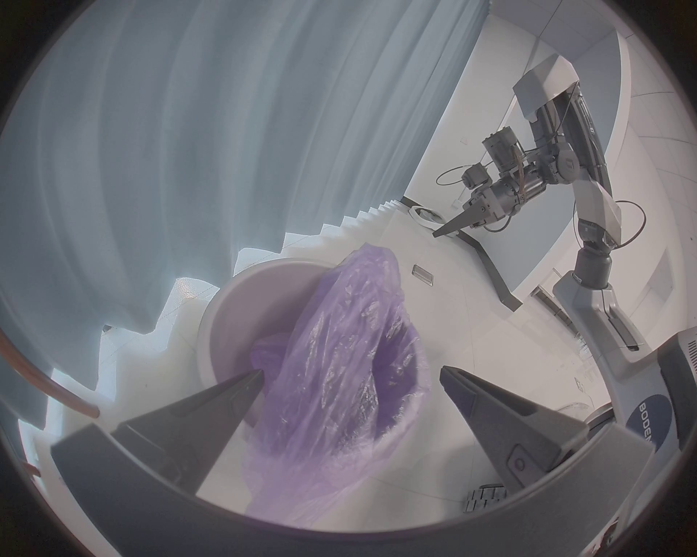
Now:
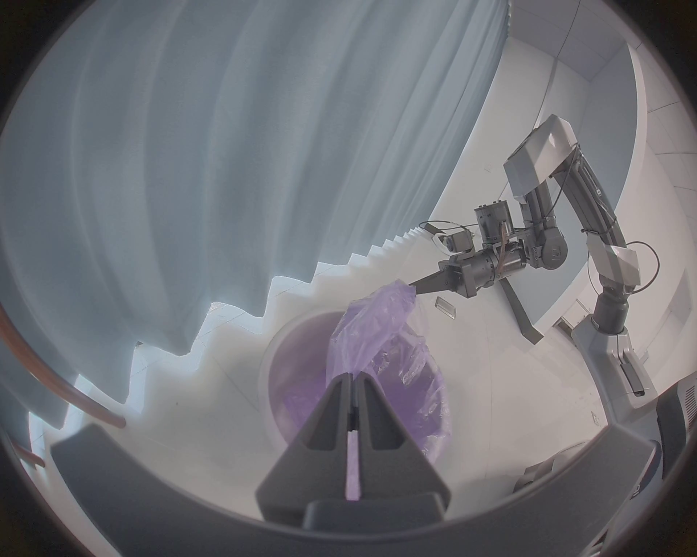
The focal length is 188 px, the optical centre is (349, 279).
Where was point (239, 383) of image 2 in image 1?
hidden
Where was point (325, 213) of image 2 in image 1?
[289, 176]
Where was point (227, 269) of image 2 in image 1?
[187, 239]
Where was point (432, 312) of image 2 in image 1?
[409, 278]
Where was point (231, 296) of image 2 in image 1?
[195, 269]
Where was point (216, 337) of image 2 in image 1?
[183, 314]
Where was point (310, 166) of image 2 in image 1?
[271, 128]
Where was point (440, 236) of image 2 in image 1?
[417, 208]
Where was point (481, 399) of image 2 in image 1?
[462, 363]
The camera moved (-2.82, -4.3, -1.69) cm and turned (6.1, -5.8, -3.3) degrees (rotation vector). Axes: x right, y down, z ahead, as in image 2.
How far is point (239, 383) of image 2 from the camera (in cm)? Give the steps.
Same point in image 1: hidden, so can't triangulate
Depth ≈ 33.2 cm
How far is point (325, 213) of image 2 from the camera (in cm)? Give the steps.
Same point in image 1: (289, 176)
Lens distortion: too large to triangulate
Depth ≈ 48.0 cm
